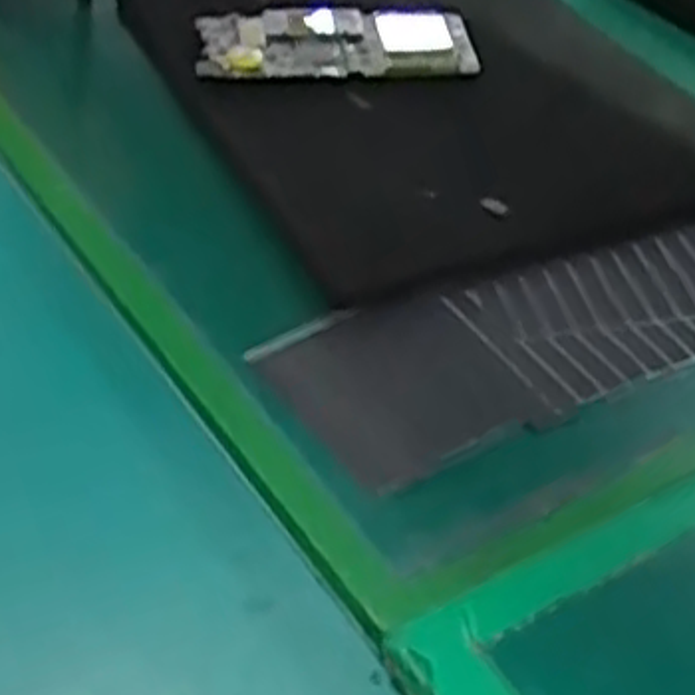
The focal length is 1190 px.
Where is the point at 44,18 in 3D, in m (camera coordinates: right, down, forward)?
(-0.180, -0.194, 0.708)

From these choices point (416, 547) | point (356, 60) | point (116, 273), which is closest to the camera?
point (416, 547)

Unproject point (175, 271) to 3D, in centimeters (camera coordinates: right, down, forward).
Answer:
(-7.8, -3.4, 53.5)

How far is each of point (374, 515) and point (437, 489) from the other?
26 millimetres

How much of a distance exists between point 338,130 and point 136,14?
189 millimetres

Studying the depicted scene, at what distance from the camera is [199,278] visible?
1.746 ft

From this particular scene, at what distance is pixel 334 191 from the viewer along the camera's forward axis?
0.572 metres

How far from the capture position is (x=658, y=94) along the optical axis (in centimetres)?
65.3

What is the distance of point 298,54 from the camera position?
2.109 feet

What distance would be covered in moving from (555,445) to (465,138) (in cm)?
19.7

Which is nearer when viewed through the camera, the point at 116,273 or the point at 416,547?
the point at 416,547

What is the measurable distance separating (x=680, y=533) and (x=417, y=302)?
0.155 metres

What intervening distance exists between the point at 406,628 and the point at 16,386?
0.381 m

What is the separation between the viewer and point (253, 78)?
63.9 cm

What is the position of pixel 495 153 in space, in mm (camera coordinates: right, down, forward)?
(72, -94, 582)

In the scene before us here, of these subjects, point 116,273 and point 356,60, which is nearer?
point 116,273

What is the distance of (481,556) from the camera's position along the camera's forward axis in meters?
0.413

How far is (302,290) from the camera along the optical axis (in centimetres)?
53.1

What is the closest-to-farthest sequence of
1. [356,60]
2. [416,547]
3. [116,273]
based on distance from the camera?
1. [416,547]
2. [116,273]
3. [356,60]

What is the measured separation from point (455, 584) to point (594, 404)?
0.102 meters

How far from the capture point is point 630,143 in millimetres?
592

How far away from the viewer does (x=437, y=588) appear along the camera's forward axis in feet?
1.330
